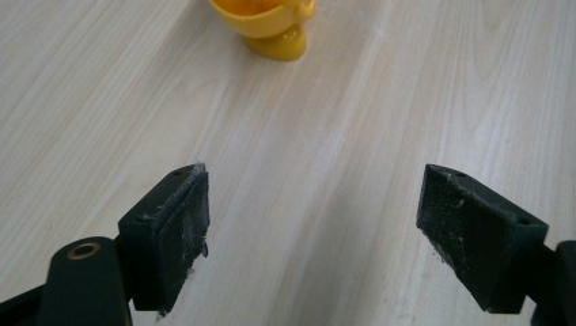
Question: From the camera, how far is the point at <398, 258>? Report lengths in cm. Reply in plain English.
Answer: The point at <398, 258> is at a depth of 15.7 cm.

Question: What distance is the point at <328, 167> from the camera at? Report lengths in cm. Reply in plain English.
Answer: Along the camera's viewing axis, the point at <328, 167> is 17.7 cm out.

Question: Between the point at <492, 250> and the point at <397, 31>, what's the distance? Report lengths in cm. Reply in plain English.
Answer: Measured point to point, the point at <492, 250> and the point at <397, 31> are 18.2 cm apart.

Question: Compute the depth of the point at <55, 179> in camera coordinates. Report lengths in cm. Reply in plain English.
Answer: In camera coordinates, the point at <55, 179> has a depth of 19.0 cm.

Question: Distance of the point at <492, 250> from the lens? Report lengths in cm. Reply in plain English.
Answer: The depth at the point at <492, 250> is 6.9 cm.

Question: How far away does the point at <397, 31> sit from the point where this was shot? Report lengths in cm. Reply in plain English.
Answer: The point at <397, 31> sits 20.8 cm from the camera.

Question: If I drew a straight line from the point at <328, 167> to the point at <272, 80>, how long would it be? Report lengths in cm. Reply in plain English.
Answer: A string stretched from the point at <328, 167> to the point at <272, 80> would measure 7.3 cm.

